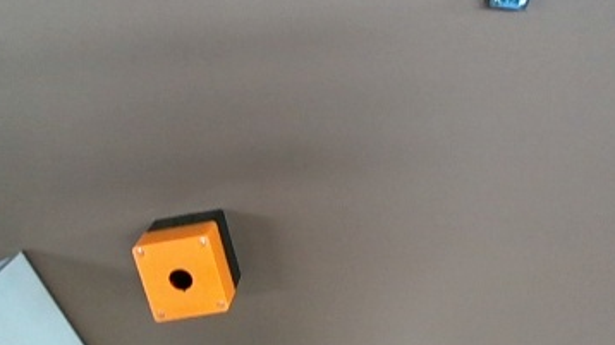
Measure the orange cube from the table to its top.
It stands 2.5 in high.
